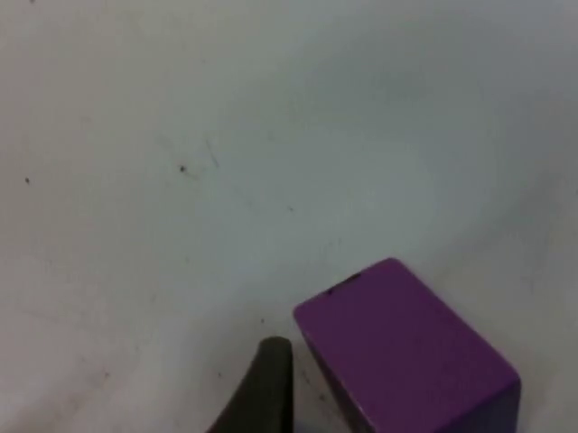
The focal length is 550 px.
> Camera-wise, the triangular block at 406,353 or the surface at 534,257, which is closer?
The triangular block at 406,353
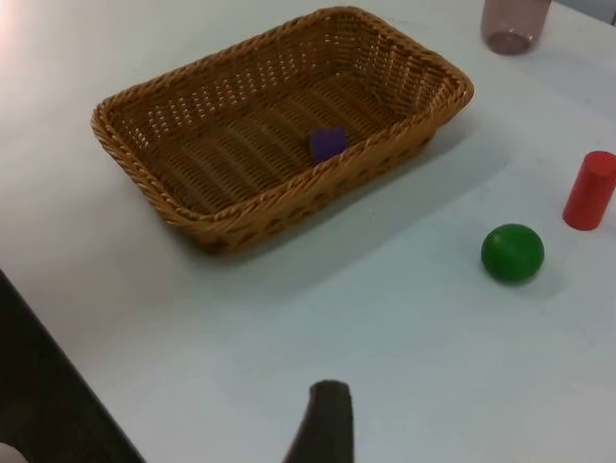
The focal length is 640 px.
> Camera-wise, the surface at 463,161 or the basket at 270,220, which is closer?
The basket at 270,220
